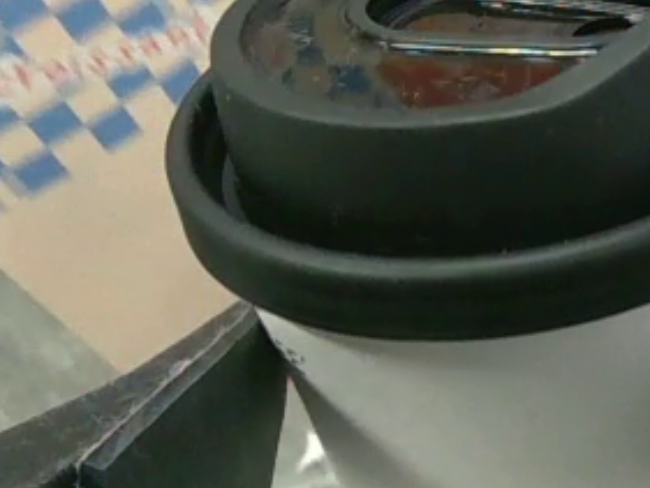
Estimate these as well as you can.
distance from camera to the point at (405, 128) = 10.0cm
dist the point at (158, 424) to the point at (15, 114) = 20.7cm
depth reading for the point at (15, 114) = 29.2cm
